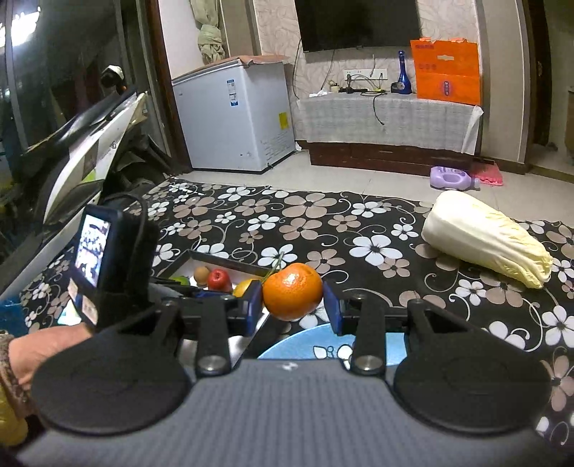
**Question:** From the camera's point of view, how much farther is the spot at <274, 308> than the spot at <183, 401>?
**Answer:** Roughly 0.091 m farther from the camera.

**Question:** At what distance from the camera does the spot at <84, 181> appear?
**Answer:** About 0.895 m.

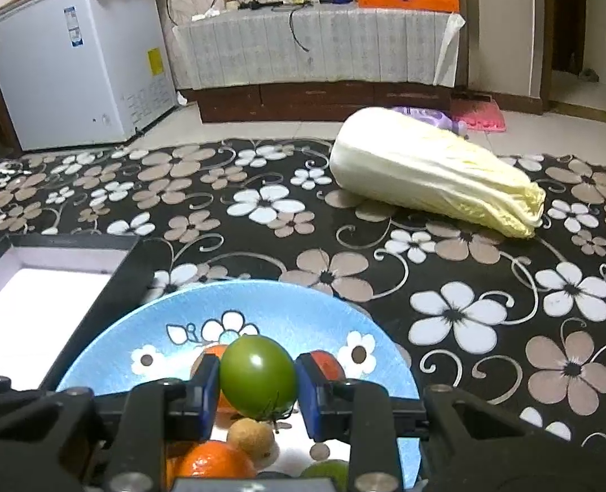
**Question:** From the camera's point of view, how much farther is the spot at <25, 164> than the spot at <175, 205>?
**Answer:** Roughly 0.180 m farther from the camera.

**Question:** At what distance from the camera does the spot at <547, 146> appear?
**Answer:** About 1.559 m.

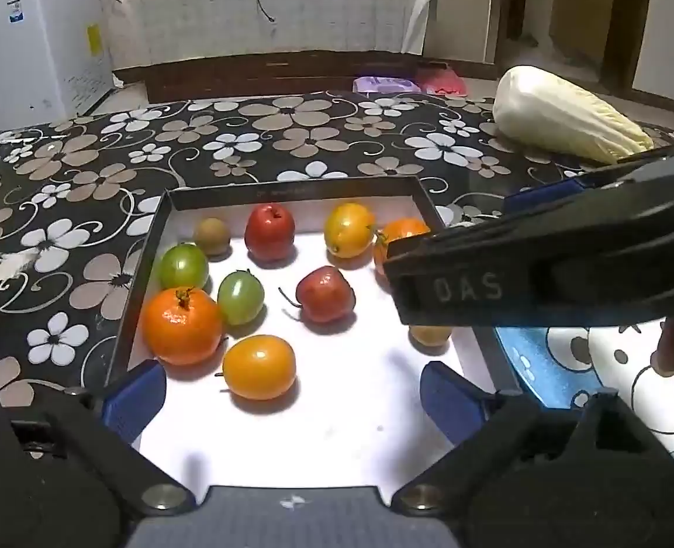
**Question:** From the camera's point of view, how much farther is the spot at <600, 2> than the spot at <296, 324>?
**Answer:** Roughly 1.932 m farther from the camera.

**Question:** At what distance from the camera does the spot at <223, 100> appear?
**Answer:** About 0.507 m.

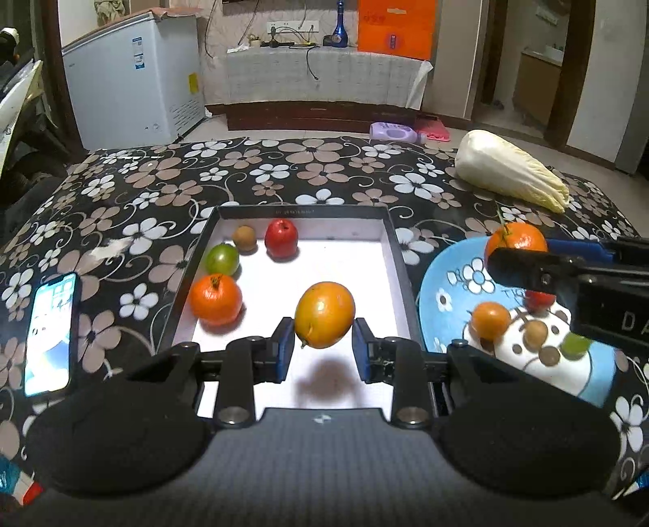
**Question:** At what distance from the camera does the spot at <207, 45> appear?
**Answer:** About 1.661 m.

